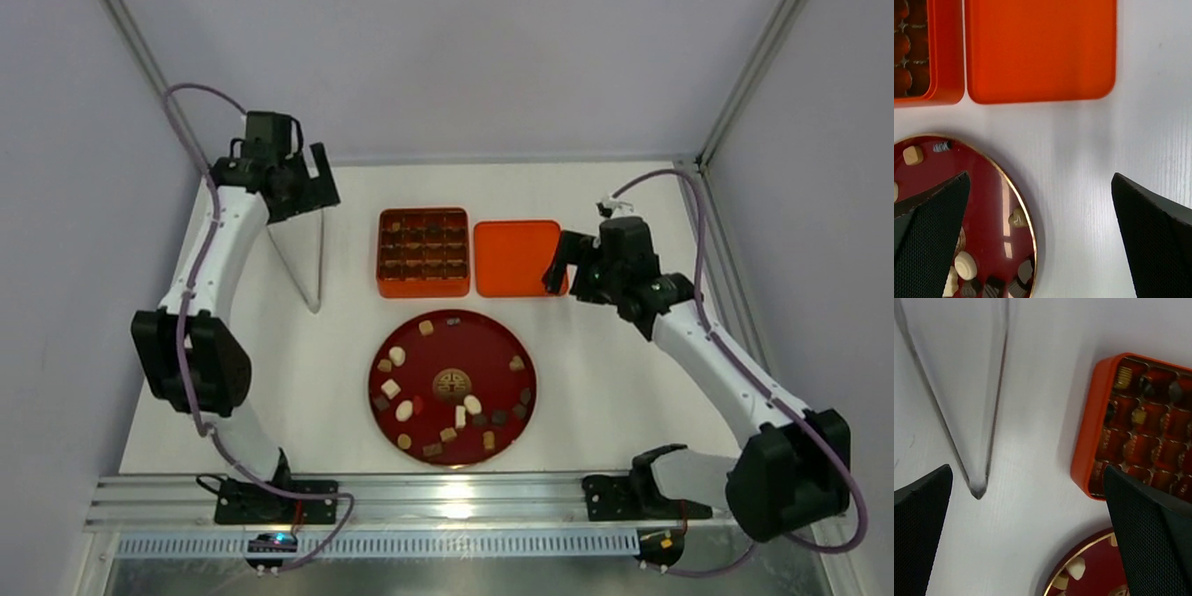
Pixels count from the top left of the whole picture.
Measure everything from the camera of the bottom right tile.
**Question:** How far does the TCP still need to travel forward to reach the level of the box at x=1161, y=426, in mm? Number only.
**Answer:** 161

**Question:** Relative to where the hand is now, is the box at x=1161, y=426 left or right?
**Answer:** right

